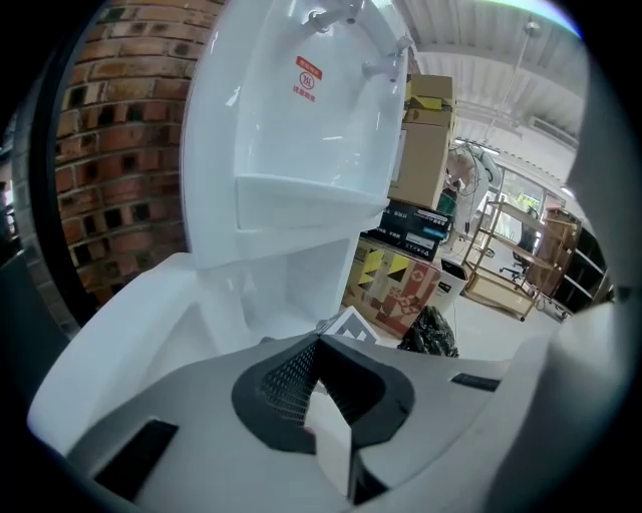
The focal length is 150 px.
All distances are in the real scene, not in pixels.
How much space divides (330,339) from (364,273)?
0.43m

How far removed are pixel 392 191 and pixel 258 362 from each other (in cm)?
45.8

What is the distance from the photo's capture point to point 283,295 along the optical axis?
1.460 ft

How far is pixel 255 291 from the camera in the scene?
35.7 cm

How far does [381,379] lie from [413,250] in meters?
0.45

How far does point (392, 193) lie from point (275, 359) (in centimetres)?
44.9

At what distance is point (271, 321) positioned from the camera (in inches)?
16.58

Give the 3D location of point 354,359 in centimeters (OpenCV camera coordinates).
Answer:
(1.7, 5.4, 6.7)

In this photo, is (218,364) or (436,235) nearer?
(218,364)

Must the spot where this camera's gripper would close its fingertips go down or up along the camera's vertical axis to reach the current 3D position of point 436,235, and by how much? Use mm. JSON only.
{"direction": "up", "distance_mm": 102}

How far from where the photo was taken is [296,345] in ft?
0.27

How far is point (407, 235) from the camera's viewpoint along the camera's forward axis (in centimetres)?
42.2

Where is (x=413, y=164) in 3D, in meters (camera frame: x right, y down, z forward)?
(0.246, -0.237, 0.334)

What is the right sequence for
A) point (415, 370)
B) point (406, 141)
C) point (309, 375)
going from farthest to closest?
1. point (406, 141)
2. point (309, 375)
3. point (415, 370)

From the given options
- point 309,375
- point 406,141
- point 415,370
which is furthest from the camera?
point 406,141

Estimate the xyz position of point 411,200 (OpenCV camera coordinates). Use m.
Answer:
(0.240, -0.140, 0.358)

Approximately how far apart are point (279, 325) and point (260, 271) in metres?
0.20

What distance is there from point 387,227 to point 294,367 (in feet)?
1.55

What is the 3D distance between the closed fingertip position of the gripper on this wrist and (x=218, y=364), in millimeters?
80

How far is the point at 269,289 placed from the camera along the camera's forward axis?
0.39 metres

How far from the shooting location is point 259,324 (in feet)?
1.28

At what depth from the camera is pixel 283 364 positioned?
0.06 metres

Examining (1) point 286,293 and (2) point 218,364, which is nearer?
(2) point 218,364

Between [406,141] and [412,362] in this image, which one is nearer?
[412,362]

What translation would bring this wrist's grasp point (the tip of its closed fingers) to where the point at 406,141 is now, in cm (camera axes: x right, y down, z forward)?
(22.6, -36.1, 21.8)

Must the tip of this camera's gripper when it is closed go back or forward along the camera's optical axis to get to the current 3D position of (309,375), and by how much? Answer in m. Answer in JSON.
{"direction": "back", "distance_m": 0.026}

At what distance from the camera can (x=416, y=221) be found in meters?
0.39
